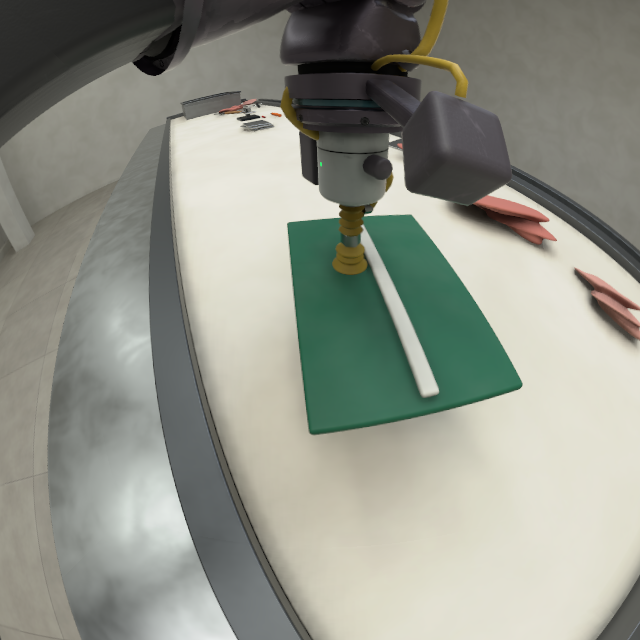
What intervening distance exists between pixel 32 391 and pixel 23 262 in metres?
2.745

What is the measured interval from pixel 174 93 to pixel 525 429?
18.942 feet

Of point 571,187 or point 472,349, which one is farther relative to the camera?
point 571,187

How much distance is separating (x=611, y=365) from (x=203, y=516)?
462mm

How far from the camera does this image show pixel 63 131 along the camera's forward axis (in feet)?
9.095

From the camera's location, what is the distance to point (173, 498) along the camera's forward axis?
0.681ft

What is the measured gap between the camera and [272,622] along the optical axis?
105 mm

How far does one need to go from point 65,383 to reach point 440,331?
44.8cm

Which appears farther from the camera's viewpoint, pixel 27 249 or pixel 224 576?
pixel 27 249

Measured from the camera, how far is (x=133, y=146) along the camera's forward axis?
12.218 ft

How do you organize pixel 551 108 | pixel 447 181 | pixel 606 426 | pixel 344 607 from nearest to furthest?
pixel 447 181
pixel 344 607
pixel 606 426
pixel 551 108

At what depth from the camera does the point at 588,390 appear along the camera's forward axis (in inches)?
8.51

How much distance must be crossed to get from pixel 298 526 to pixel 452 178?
21.6 cm

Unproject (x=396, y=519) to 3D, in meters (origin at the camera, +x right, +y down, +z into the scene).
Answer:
(0.055, 0.143, 0.168)

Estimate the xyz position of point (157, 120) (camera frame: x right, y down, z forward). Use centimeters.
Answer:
(-282.0, -346.2, 363.3)

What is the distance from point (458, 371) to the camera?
0.459 ft

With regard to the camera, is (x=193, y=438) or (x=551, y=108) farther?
(x=551, y=108)

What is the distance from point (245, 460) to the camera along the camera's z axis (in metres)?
0.202

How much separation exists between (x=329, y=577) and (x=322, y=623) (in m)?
0.038

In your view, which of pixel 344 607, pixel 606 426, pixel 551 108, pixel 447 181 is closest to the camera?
pixel 447 181

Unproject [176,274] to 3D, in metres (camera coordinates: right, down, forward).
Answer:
(-0.178, -0.057, 0.327)

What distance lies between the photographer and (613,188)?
7.355ft

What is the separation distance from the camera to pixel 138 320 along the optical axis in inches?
14.13
